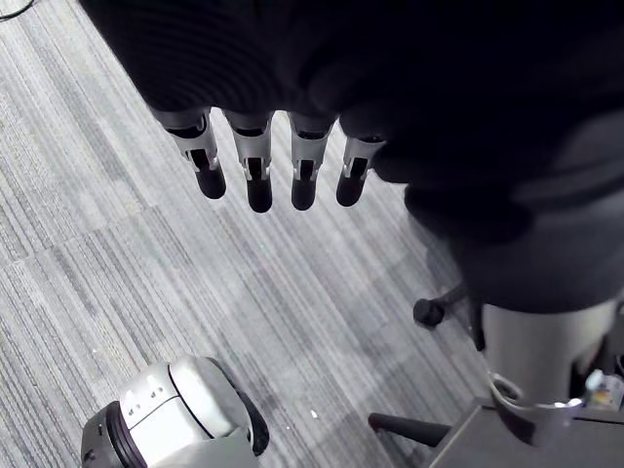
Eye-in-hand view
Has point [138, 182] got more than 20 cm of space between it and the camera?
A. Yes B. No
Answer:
A.
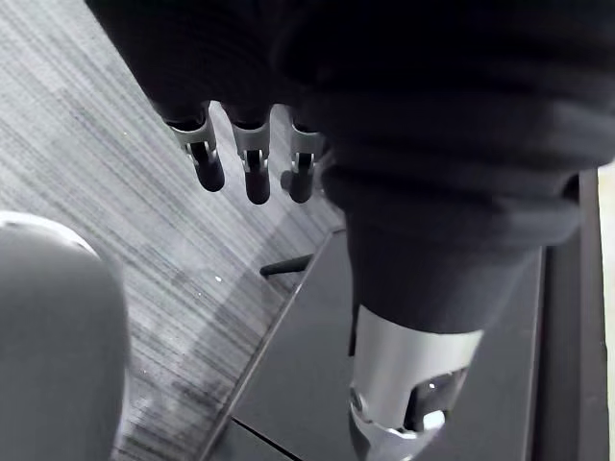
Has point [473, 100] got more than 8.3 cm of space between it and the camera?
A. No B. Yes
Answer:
A.
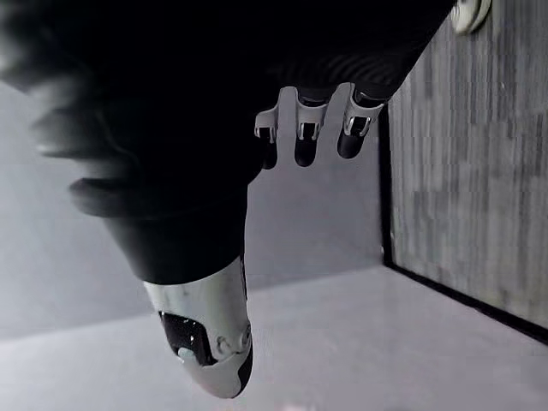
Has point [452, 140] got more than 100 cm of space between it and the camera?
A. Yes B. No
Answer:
B.
